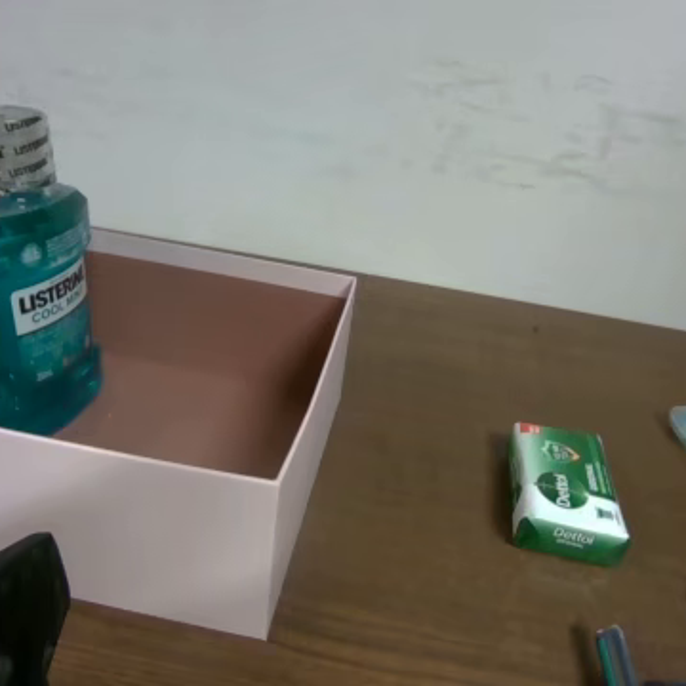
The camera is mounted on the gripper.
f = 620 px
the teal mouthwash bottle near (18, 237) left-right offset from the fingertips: 164 millimeters to the left.
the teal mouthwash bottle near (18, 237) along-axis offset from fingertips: 211 millimeters.
